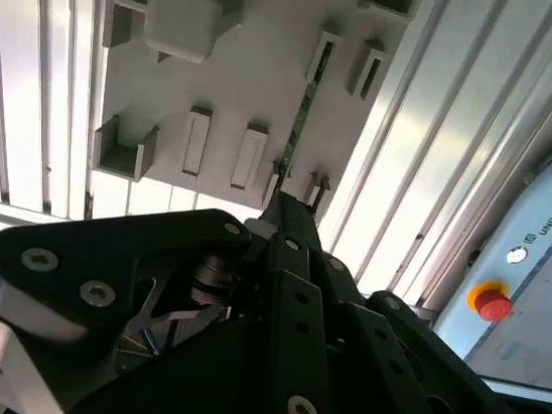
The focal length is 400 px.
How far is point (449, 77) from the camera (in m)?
0.309
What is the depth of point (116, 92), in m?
0.317
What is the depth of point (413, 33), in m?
0.293
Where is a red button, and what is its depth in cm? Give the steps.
Position in the image: (493, 306)
Edges: (486, 291), (501, 320)
Apparent span = √((501 − 486)² + (320 − 291)²) = 33 px
True span ≈ 2.9 cm
Depth = focal length × true span / apparent span = 400 × 2.9 / 33 = 35.2 cm
